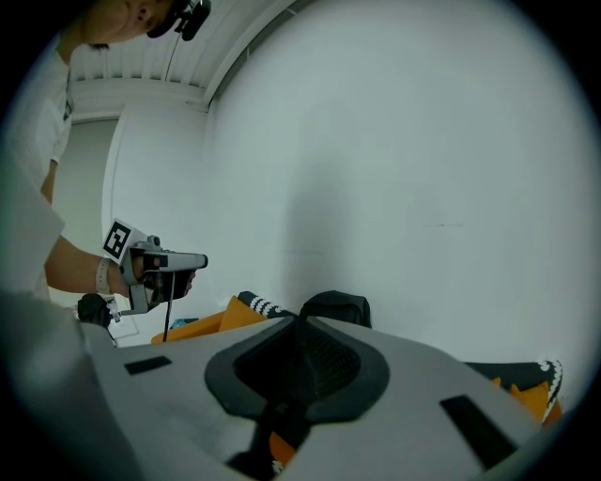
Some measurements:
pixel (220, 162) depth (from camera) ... 37.0 inches
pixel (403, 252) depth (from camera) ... 12.1 inches
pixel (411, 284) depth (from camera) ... 11.6 inches
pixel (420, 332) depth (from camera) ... 10.9 inches
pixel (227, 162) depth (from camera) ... 34.0 inches
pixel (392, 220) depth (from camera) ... 12.6 inches
